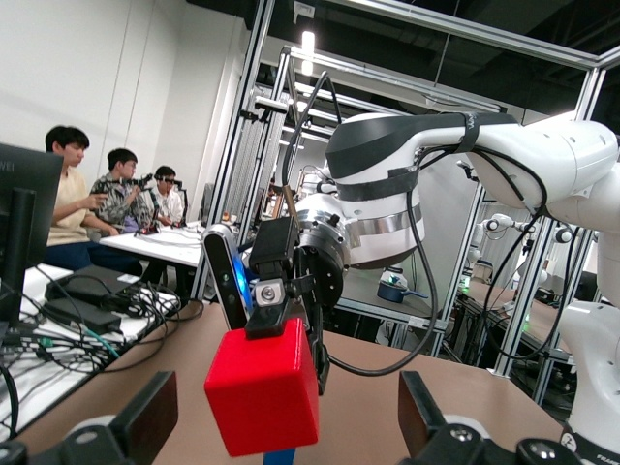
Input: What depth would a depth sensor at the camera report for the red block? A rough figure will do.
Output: Roughly 0.26 m.
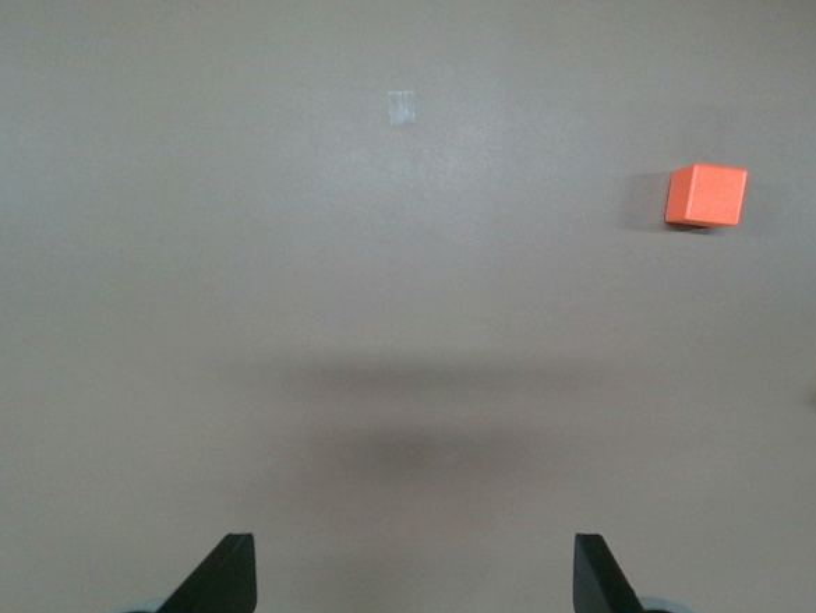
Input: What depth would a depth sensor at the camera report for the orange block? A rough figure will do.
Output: Roughly 0.48 m.
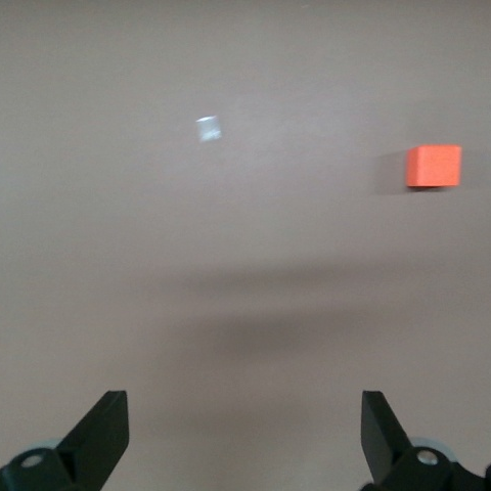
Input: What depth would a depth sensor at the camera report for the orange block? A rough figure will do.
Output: Roughly 0.48 m.
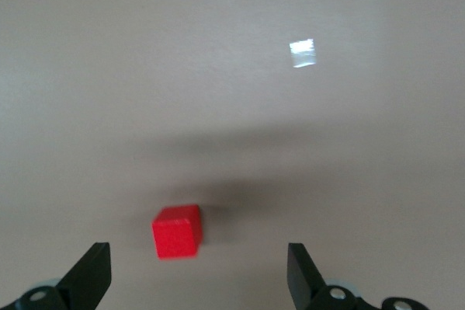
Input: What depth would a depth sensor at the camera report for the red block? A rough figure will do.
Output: Roughly 0.35 m.
